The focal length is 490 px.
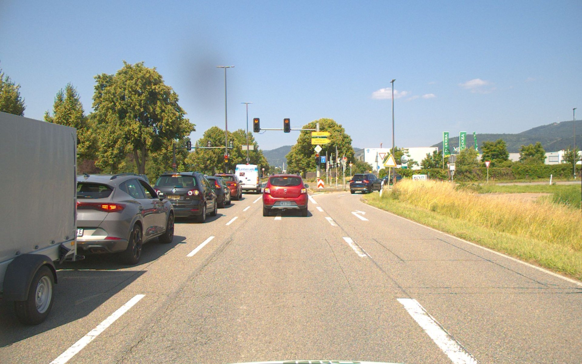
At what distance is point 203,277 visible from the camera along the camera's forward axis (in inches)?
294

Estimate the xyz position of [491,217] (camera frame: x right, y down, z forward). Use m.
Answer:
(6.55, 1.23, 16.41)

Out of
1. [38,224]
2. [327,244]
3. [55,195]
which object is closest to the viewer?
[38,224]

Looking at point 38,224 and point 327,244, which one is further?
point 327,244

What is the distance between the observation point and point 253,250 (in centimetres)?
1009

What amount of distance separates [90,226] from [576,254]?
898 cm

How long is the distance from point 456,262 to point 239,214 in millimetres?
11741

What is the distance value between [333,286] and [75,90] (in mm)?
47087

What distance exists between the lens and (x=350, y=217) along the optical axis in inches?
716

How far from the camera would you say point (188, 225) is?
48.5ft

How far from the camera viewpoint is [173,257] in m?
9.15

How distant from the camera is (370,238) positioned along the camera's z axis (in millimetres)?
12039

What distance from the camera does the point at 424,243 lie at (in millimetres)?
11245

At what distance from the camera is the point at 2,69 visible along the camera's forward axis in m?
34.9

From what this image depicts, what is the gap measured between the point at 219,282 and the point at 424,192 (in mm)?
21652

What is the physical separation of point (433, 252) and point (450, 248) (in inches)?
35.7

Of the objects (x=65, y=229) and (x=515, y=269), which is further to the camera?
(x=515, y=269)

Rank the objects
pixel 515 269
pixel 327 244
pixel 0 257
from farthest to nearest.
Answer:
pixel 327 244, pixel 515 269, pixel 0 257

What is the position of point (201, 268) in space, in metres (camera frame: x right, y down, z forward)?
(-1.58, 1.42, 8.16)

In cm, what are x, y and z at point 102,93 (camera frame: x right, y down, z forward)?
(-2580, -1082, 6531)

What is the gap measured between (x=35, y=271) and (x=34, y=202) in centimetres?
76

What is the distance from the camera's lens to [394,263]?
854 cm
